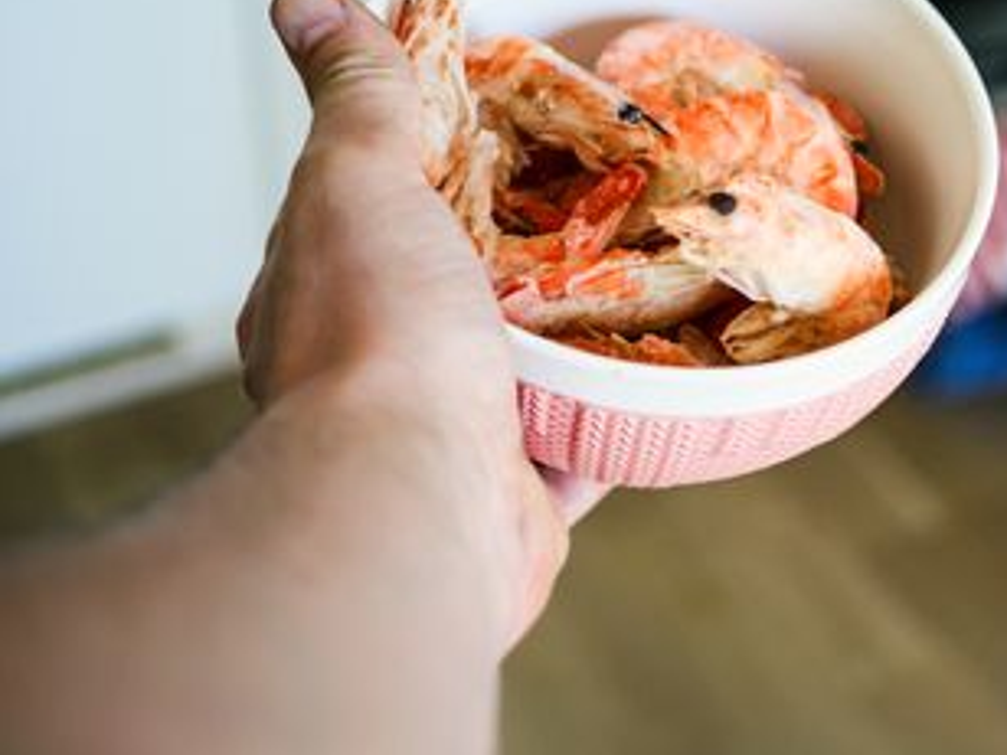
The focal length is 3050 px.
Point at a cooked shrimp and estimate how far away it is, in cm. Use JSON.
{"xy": [783, 266], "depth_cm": 58.0}
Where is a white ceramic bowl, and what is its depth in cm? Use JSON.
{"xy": [815, 34], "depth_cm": 65.8}
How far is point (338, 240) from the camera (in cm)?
54.5
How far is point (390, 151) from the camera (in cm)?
55.7
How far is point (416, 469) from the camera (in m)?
0.52
